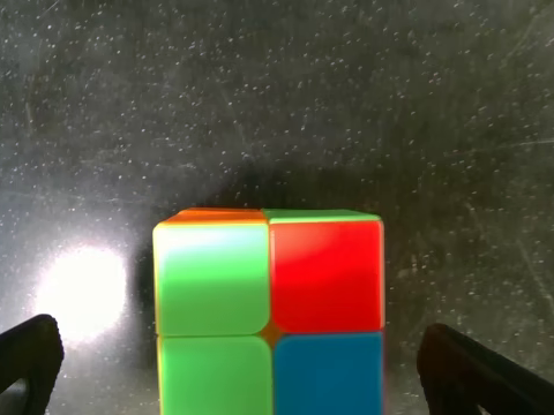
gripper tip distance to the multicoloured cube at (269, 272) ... 2.3 cm
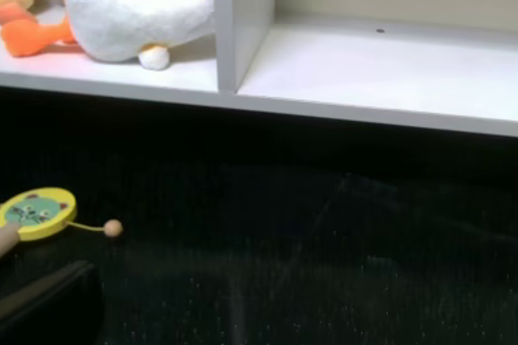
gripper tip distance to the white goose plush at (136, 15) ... 28.4 cm
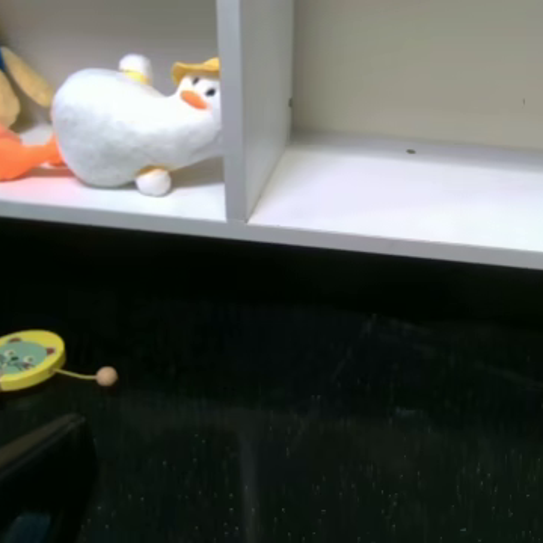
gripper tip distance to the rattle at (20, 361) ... 28.2 cm
